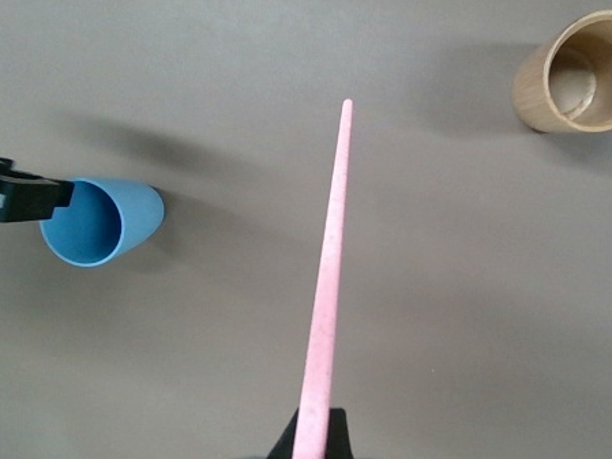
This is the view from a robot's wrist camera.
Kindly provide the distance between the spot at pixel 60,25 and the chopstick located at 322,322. about 0.527 m
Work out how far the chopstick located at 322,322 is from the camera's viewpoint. about 0.163 m
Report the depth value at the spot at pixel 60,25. about 0.562 m
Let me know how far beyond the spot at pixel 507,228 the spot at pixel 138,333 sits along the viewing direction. about 0.097 m
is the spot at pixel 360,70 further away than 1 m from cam no
